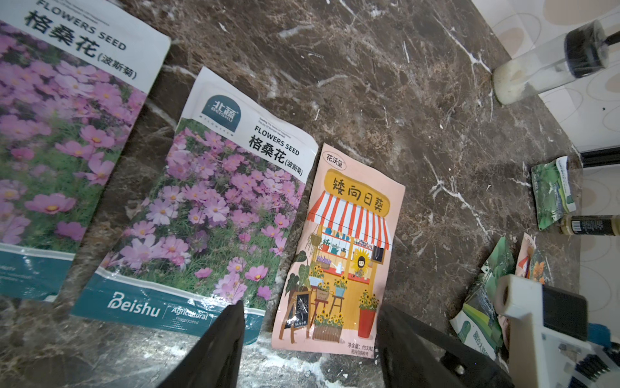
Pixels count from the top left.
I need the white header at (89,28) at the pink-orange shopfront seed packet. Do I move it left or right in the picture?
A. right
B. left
A
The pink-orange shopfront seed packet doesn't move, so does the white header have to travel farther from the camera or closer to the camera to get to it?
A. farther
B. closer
A
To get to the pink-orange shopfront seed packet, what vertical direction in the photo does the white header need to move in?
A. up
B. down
B
